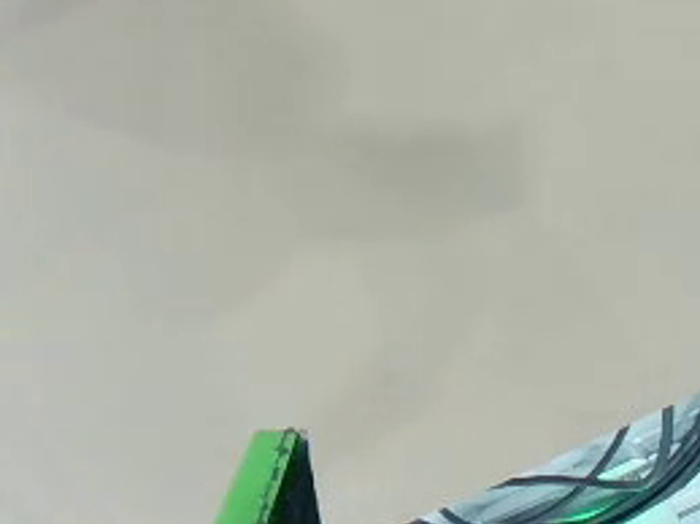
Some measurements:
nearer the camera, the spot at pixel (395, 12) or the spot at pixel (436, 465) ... The spot at pixel (395, 12).
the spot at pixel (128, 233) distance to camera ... 29.9 centimeters.
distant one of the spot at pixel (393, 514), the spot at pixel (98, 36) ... The spot at pixel (393, 514).
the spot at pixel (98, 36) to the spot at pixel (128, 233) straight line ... 6.2 centimeters.
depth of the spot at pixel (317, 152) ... 28.7 centimeters.
